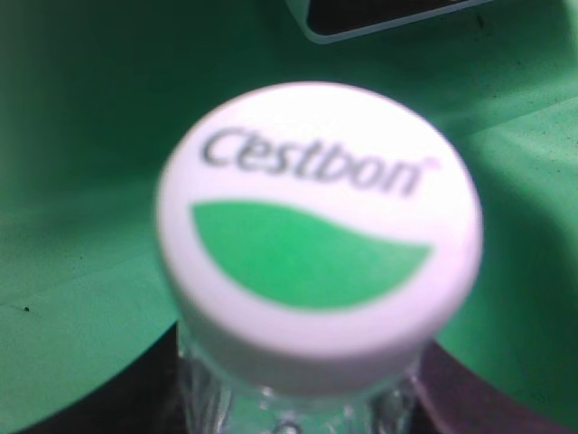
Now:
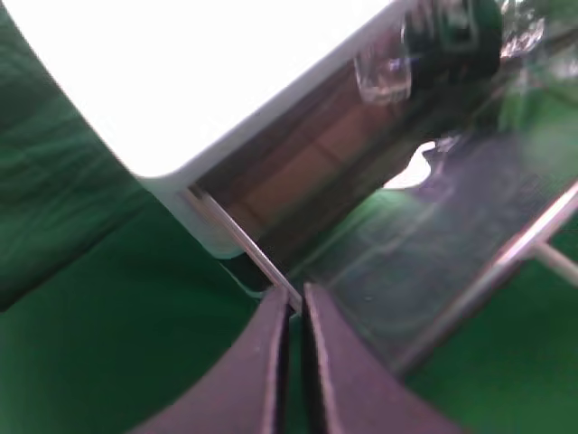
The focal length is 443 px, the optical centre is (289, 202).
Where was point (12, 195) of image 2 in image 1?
out of view
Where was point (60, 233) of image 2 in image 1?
out of view
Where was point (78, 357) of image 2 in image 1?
[103, 17]
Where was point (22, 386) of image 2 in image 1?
[30, 20]
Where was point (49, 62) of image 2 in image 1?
out of view
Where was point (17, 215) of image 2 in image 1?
out of view
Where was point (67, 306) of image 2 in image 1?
out of view
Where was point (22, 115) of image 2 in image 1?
out of view
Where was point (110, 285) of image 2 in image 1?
out of view
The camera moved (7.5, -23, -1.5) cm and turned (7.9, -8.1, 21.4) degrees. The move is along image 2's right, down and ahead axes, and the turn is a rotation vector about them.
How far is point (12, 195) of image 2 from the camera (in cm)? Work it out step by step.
Same point in image 1: out of view, so can't triangulate
Estimated depth ~ 50.1 cm
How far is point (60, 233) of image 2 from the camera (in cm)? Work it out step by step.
Same point in image 1: out of view, so can't triangulate
Estimated depth ~ 56.7 cm
